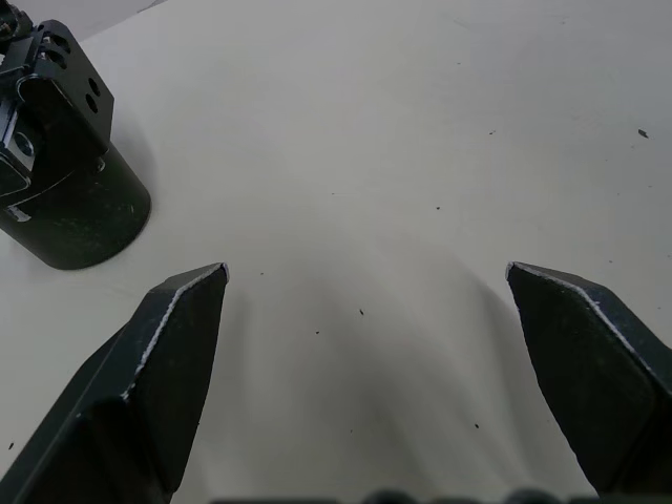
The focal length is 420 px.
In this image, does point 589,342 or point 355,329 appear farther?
point 355,329

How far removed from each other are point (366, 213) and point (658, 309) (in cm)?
8.9

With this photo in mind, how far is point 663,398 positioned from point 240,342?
9.9 centimetres

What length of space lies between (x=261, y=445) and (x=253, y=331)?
3.3 cm

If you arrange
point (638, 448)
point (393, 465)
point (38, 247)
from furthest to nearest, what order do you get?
point (38, 247), point (393, 465), point (638, 448)

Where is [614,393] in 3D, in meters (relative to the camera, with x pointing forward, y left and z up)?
(0.064, -0.044, -0.022)

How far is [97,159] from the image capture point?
132 millimetres

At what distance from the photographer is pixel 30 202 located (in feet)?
0.407

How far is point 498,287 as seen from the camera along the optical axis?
0.395ft

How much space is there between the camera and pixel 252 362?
118mm

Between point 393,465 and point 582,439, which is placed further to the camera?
point 393,465

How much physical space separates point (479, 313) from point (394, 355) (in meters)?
0.027

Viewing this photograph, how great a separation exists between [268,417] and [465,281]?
68mm

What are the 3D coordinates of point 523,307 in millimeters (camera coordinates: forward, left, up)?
(93, -43, -13)

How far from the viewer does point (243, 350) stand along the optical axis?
0.398 feet

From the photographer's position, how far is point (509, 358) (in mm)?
108

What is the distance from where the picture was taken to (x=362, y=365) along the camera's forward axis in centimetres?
11.3

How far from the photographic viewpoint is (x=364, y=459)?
100 mm

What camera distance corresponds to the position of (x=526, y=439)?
0.097m

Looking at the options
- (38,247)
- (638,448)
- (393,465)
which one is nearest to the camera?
(638,448)

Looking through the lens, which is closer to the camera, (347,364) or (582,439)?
(582,439)

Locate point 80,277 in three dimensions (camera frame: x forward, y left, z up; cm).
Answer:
(15.6, 9.6, -1.1)
